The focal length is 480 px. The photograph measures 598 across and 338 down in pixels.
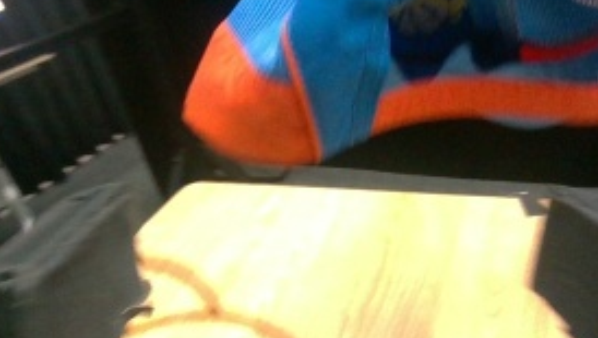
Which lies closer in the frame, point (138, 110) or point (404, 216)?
point (404, 216)

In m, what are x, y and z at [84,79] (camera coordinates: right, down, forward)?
(-1.126, -0.466, 2.482)

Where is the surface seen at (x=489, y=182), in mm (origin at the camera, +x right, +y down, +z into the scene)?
(562, 40, 1401)

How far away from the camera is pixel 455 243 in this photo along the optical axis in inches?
20.61

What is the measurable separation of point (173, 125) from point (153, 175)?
192 mm

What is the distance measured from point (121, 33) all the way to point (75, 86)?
3.801ft

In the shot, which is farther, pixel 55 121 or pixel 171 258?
pixel 55 121

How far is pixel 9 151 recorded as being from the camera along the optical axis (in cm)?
215.3

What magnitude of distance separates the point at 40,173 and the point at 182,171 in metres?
1.056

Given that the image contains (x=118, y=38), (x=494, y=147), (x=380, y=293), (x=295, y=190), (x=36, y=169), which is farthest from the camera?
(x=36, y=169)

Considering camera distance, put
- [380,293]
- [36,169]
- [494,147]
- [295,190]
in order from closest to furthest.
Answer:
[380,293] < [295,190] < [494,147] < [36,169]

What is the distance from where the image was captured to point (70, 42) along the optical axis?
130.9 cm

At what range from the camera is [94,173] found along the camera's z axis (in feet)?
7.923

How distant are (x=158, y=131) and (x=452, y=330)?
54.14 inches

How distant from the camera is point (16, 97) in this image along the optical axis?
2.167 m

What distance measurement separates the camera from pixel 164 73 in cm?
151.4

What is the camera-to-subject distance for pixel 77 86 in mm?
2449

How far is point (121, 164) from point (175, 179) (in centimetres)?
90.8

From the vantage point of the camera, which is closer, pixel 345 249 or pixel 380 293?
pixel 380 293

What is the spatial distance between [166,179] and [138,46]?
1.530 ft

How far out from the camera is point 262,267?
55.2 centimetres

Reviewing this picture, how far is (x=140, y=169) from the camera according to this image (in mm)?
2356

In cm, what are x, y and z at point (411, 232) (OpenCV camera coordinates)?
(13.2, 7.5, 55.7)
